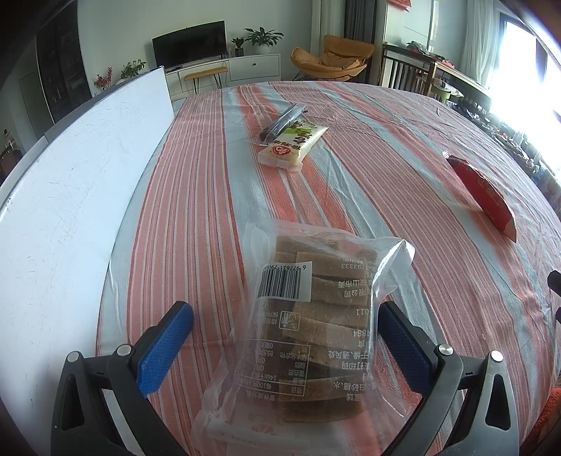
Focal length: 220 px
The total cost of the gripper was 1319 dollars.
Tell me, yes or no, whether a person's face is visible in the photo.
No, there isn't one.
Is the striped tablecloth seen at (196, 196) at a shallower depth than the dark wrapper seen at (284, 121)? (yes/no)
yes
Checking: how far is the dark wrapper seen at (284, 121) from pixel (333, 201) (millimeters)?
Close to 123 mm.
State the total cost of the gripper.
1319 dollars
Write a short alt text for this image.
A robot gripper reaches for a clear packet of brown food on a striped tablecloth.
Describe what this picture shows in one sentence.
A gripper with two dark fingers and blue pads is positioned around a clear plastic package of brown, stacked food on a striped tablecloth, with a few other small packets further back and a living space beyond.
